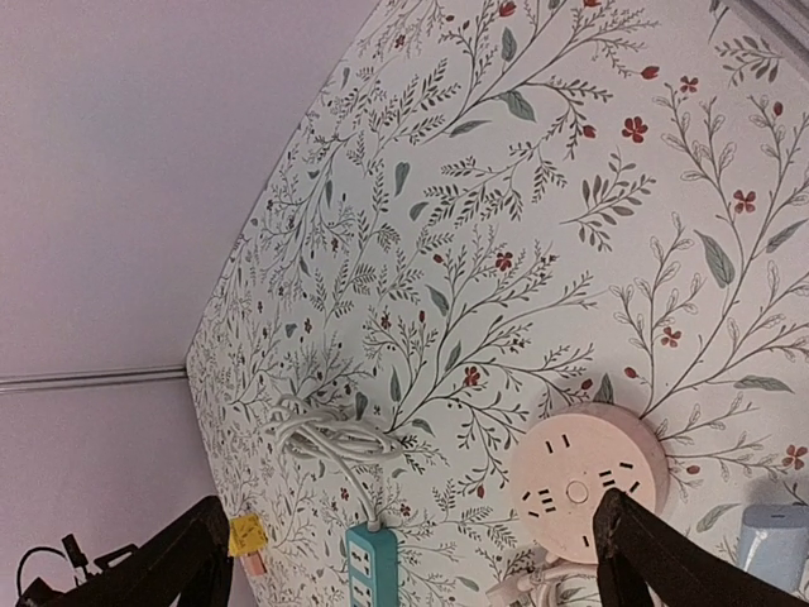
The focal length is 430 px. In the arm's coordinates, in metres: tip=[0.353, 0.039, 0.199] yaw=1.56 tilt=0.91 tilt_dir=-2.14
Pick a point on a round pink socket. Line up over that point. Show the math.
Round pink socket: at (588, 482)
Going straight down, the gripper lands at: (651, 387)
Offset right in the picture: about -0.026 m
Offset up in the picture: about -0.053 m
Picture right, in the arm's axes = (cos(yaw), sin(yaw)) = (cos(1.56), sin(1.56)) = (0.011, 1.000)
Picture up, in the arm's axes = (-sin(yaw), cos(yaw)) = (-1.000, 0.011)
Move = offset right * picture right + offset up * picture up = -0.026 * (0.011, 1.000) + (-0.053) * (-1.000, 0.011) = (0.053, -0.027) m
Goal = tip + move = (0.353, 0.039) + (0.053, -0.027) = (0.406, 0.012) m
Distance to move = sqrt(0.053^2 + (-0.027)^2) = 0.059 m
Lined up to begin with (within 0.02 m)? 0.059 >= 0.02, so no
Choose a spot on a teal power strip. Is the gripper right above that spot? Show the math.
Teal power strip: at (369, 565)
Going straight down, the gripper lands at: (651, 387)
Offset right in the picture: about -0.243 m
Offset up in the picture: about -0.212 m
Picture right, in the arm's axes = (cos(yaw), sin(yaw)) = (cos(1.56), sin(1.56)) = (0.011, 1.000)
Picture up, in the arm's axes = (-sin(yaw), cos(yaw)) = (-1.000, 0.011)
Move = offset right * picture right + offset up * picture up = -0.243 * (0.011, 1.000) + (-0.212) * (-1.000, 0.011) = (0.209, -0.245) m
Goal = tip + move = (0.353, 0.039) + (0.209, -0.245) = (0.562, -0.206) m
Distance to move = sqrt(0.209^2 + (-0.245)^2) = 0.322 m
Lined up (within 0.02 m)? 0.322 >= 0.02, so no
